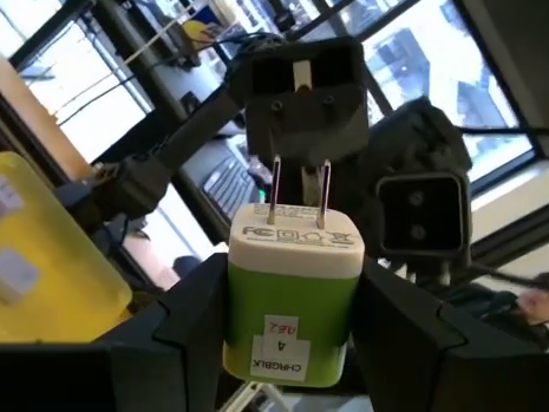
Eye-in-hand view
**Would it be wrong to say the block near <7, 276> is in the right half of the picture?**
yes

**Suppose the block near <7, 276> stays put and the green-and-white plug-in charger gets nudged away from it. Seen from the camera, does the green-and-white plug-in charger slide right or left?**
right

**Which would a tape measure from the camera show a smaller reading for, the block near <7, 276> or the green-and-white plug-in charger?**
the green-and-white plug-in charger

